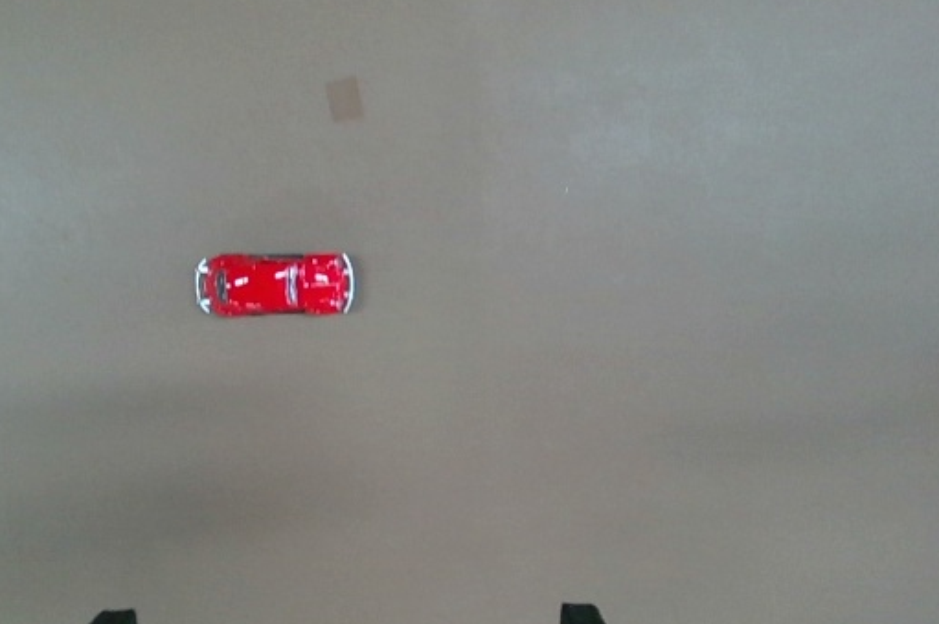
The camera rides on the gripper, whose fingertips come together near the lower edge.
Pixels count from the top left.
Does the beetle lie closer than 0.8 meters to the tips of the claw? Answer yes or no. yes
